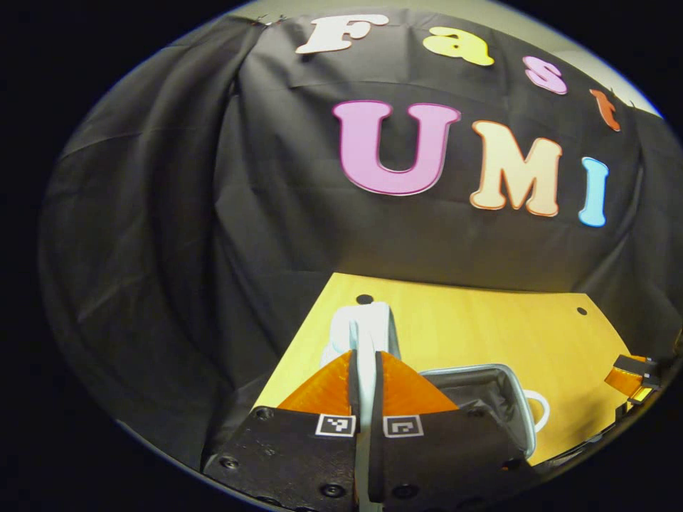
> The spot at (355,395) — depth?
8.5 centimetres
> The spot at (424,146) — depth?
48.6 centimetres
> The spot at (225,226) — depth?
70.5 centimetres
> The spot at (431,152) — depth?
49.0 centimetres
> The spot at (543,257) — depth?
52.1 centimetres
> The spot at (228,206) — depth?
68.6 centimetres
